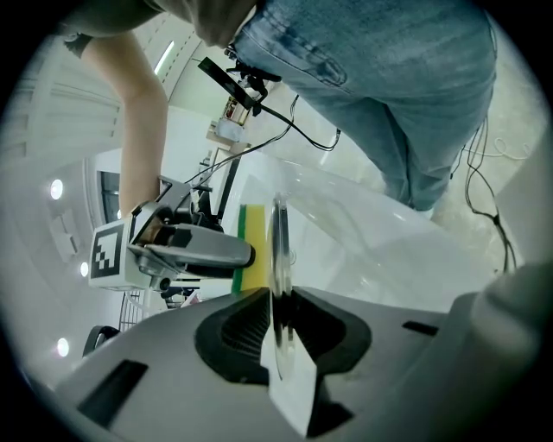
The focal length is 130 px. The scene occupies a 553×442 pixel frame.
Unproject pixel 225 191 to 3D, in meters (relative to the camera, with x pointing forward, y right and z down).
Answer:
(0.949, -0.395, -0.217)

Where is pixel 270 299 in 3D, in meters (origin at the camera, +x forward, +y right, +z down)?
(0.098, -0.006, 0.067)

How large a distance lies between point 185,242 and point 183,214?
5.3 cm

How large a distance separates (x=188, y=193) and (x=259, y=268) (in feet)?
0.415

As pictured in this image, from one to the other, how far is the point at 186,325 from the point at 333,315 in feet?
0.235

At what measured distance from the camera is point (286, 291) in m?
0.097

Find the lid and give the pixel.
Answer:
[279, 245]

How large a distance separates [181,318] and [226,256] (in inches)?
2.30

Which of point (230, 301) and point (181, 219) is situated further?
point (181, 219)

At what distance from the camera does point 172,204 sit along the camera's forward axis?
4.93 inches

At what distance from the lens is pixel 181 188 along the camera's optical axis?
0.467 ft

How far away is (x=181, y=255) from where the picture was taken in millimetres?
92

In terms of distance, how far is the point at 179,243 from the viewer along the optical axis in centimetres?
9.5

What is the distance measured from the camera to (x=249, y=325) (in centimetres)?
6.9

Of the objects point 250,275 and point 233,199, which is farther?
point 233,199

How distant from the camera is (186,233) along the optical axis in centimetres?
9.9

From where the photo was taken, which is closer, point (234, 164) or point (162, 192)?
point (162, 192)

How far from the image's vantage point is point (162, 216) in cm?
11.0
